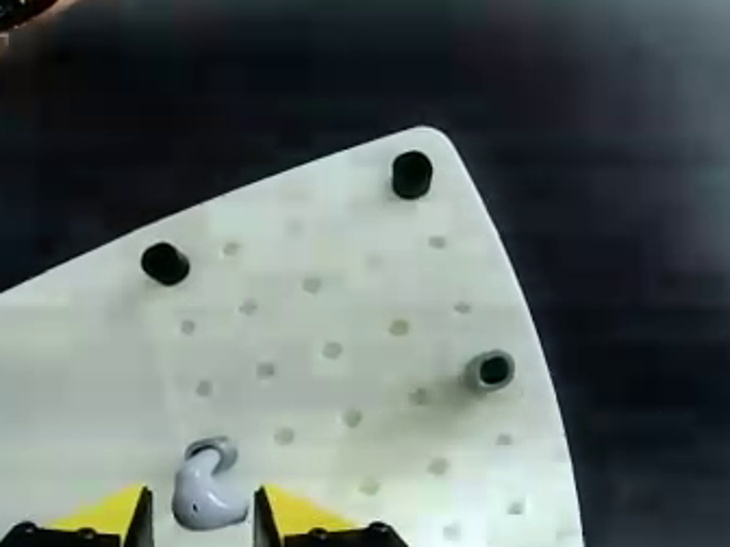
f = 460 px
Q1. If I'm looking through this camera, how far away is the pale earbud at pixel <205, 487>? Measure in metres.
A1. 0.091 metres

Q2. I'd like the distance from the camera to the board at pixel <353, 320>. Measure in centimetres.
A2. 13.2 centimetres

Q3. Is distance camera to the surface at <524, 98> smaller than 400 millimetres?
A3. yes

